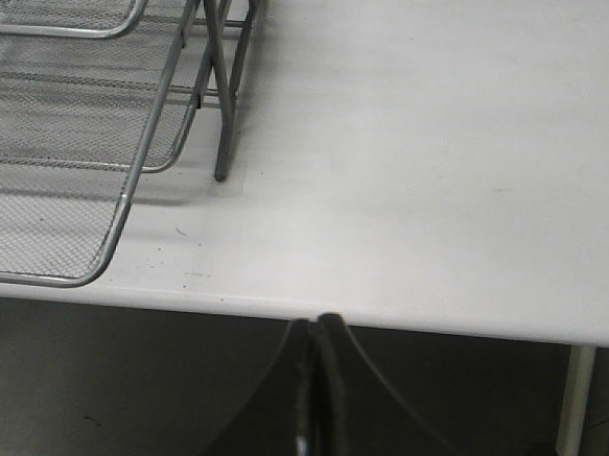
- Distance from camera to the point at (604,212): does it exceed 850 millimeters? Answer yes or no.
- no
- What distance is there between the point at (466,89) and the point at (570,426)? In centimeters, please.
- 67.6 centimeters
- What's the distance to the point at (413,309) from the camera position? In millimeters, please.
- 388 millimeters
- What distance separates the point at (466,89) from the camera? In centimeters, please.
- 50.2 centimeters
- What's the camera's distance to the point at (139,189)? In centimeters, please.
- 45.2 centimeters
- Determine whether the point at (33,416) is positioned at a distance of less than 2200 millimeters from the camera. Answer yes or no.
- yes
